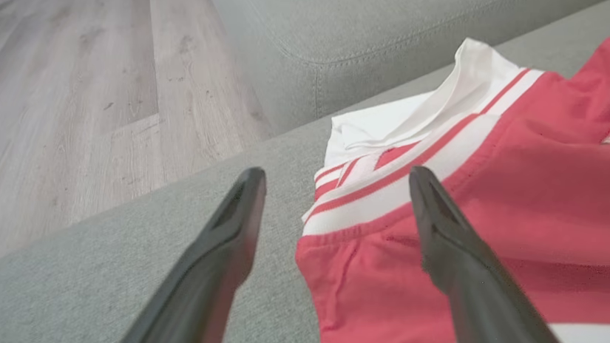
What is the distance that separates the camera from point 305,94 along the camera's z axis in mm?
423

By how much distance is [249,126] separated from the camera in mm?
891

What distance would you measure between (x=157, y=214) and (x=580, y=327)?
0.778ft

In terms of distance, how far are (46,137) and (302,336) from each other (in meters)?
1.204

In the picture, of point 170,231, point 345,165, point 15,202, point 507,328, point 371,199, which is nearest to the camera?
point 507,328

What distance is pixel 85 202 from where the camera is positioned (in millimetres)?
861

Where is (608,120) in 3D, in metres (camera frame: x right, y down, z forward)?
(0.163, -0.027, 0.176)

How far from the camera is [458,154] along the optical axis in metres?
0.143

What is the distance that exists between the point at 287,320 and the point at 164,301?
0.111 m

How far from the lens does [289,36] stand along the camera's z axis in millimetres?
445

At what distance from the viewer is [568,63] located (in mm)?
235

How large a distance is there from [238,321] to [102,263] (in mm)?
110

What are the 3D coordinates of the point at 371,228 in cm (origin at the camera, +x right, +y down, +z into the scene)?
(2.9, 2.5, 15.6)

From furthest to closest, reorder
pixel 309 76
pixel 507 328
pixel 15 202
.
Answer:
1. pixel 15 202
2. pixel 309 76
3. pixel 507 328

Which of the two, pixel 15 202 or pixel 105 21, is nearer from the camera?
pixel 15 202

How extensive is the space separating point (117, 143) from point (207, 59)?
15.19 inches

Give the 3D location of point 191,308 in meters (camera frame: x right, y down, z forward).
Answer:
(-0.020, 0.025, 0.068)

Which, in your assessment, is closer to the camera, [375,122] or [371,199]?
[371,199]

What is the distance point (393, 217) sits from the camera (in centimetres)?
15.6

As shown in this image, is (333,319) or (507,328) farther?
(333,319)

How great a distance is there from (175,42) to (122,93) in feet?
0.968

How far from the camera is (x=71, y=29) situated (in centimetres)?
168.5

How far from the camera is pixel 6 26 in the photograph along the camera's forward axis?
196.8 cm
